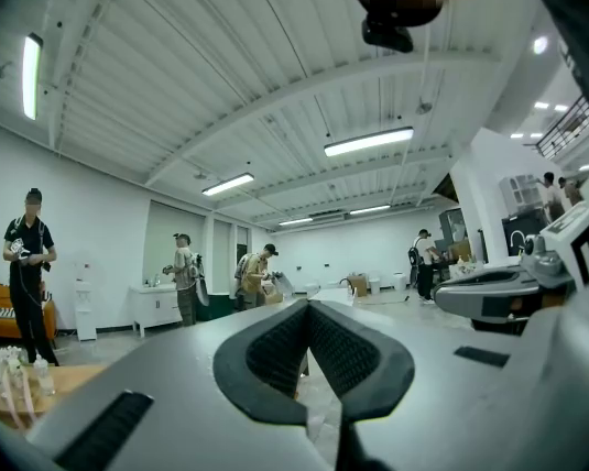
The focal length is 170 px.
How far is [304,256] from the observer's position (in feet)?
18.609

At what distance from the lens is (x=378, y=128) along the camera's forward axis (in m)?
1.875

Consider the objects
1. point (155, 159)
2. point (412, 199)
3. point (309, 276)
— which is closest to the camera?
point (155, 159)

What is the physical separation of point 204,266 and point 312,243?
334.1cm

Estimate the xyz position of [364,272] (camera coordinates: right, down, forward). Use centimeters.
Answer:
(226.5, 122.4, 509.1)

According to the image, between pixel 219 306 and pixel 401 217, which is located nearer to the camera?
pixel 219 306

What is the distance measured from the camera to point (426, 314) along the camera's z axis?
92.01 inches

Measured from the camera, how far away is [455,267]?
1999mm

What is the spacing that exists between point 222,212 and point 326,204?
300.6 centimetres

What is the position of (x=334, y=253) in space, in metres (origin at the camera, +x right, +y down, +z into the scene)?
(1.291, 0.606, 5.345)

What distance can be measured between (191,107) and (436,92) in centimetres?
284.9

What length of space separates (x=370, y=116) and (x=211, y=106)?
1.913m

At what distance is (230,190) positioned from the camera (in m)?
3.655

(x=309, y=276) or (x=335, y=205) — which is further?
(x=309, y=276)

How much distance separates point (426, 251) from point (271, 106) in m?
3.847

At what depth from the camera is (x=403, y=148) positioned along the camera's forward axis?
89.33 inches

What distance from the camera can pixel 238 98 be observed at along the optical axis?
1.402 meters

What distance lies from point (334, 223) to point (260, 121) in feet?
13.559

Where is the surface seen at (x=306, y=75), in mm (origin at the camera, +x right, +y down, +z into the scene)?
(94, -1531, 1187)

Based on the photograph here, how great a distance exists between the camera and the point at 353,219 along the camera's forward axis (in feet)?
16.549

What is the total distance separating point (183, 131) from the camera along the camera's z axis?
1.727m

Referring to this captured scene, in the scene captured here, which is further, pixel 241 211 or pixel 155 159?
pixel 241 211

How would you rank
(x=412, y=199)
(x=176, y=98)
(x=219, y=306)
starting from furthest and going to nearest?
1. (x=412, y=199)
2. (x=219, y=306)
3. (x=176, y=98)
